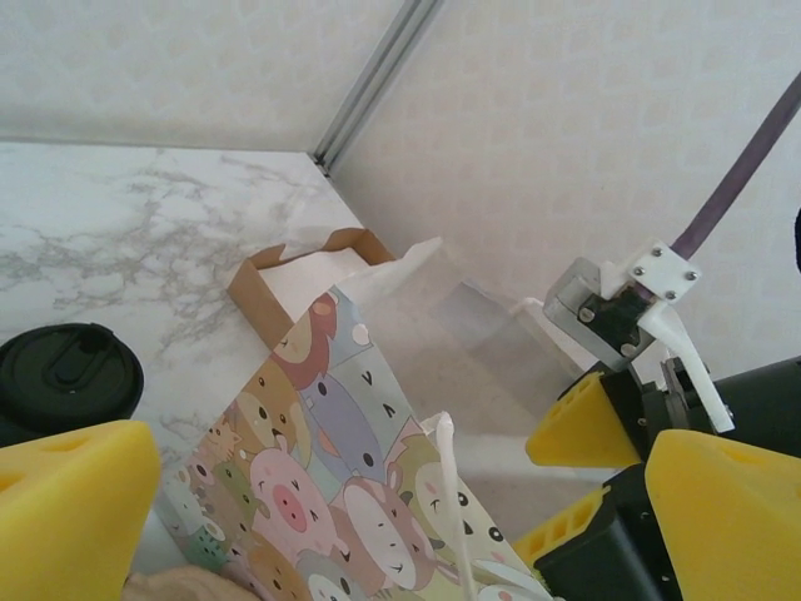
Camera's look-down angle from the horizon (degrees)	35
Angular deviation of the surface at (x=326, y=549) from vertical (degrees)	3
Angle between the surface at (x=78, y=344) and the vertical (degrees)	82
